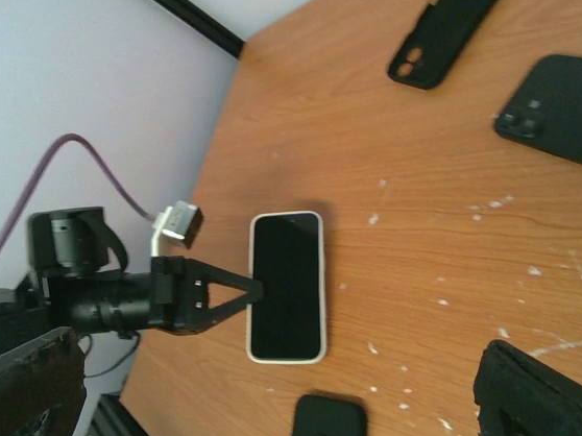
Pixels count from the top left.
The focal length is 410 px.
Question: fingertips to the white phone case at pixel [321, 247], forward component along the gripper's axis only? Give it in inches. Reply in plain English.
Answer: The axial distance from the jaws to the white phone case at pixel [321, 247] is 11.3 inches.

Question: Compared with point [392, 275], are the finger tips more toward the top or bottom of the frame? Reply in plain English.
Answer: The finger tips are closer to the bottom edge than point [392, 275].

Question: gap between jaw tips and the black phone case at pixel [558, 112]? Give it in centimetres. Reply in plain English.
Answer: Measured from the fingertips, the black phone case at pixel [558, 112] is 30.0 centimetres away.

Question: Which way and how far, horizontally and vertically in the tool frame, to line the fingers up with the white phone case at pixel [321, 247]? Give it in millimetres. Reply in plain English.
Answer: To center the white phone case at pixel [321, 247] on the tool axis, the gripper moves 42 millimetres to the right and 155 millimetres down.

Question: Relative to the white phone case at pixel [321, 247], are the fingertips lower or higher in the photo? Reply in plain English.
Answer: In the photo, the fingertips appear lower than the white phone case at pixel [321, 247].

